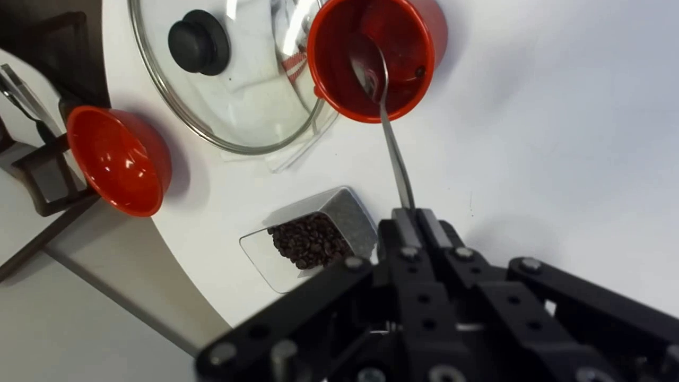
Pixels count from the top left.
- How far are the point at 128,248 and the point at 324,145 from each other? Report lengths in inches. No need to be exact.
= 59
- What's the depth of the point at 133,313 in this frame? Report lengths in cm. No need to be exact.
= 143
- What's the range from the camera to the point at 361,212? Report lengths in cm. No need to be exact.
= 43
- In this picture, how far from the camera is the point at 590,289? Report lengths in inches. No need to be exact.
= 4
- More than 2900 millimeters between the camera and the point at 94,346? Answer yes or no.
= No.
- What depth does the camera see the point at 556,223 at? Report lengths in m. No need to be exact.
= 0.35
